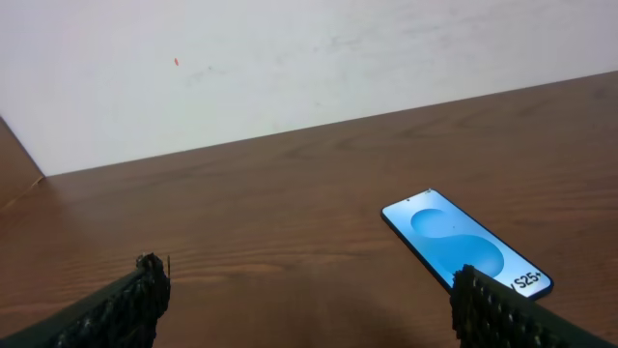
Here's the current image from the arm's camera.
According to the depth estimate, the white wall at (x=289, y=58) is 21.8 in from the camera.
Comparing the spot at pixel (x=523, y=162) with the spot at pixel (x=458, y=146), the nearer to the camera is the spot at pixel (x=523, y=162).
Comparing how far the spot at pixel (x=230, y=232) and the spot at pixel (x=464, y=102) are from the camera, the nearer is the spot at pixel (x=230, y=232).
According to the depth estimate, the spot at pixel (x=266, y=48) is 21.4 in from the camera.
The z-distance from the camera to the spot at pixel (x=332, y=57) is 22.0 in.
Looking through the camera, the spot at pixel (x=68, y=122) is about 23.2 in away.
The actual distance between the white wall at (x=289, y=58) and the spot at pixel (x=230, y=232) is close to 13.0 in.
